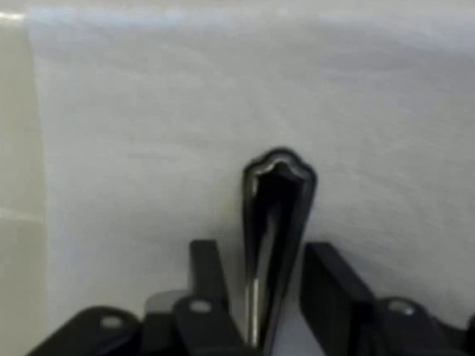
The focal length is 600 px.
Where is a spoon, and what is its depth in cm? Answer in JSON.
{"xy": [276, 227], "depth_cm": 15.7}
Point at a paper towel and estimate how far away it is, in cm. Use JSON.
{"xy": [132, 137], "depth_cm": 16.5}
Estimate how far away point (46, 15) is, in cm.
16.2
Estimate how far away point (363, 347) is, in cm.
13.0
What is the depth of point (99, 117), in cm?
16.7
